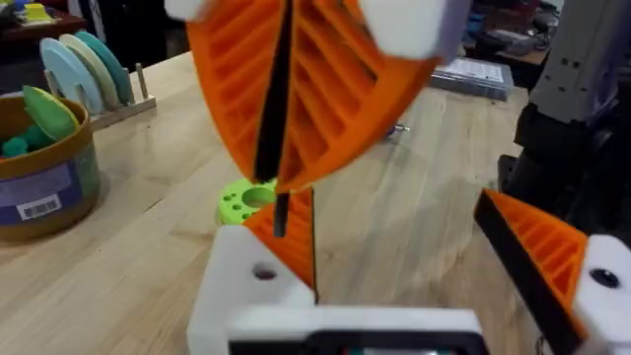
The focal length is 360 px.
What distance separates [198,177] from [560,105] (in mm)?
418

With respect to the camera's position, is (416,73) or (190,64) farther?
(190,64)

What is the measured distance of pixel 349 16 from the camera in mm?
111

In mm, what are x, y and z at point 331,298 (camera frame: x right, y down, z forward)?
(18, 109, 333)

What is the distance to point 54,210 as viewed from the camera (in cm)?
34.8

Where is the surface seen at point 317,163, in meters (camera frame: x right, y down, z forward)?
(0.002, -0.006, 0.126)

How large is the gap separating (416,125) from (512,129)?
0.602ft

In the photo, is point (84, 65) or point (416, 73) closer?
point (416, 73)

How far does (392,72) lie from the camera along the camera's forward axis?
0.340 ft

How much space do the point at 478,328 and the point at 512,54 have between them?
150.0cm

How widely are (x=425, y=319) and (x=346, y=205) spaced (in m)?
0.36

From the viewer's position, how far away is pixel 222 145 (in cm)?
53.3

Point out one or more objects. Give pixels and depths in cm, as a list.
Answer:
- bucket [44, 173]: 32.6 cm
- bare white holder [246, 286]: 10.3 cm
- white barcode sticker [36, 209]: 33.7 cm

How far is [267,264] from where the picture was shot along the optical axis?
11.2cm

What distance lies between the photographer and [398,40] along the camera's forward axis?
0.319ft

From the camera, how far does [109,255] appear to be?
0.35 m

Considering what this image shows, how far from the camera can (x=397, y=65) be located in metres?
0.10

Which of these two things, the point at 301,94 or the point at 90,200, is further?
the point at 90,200
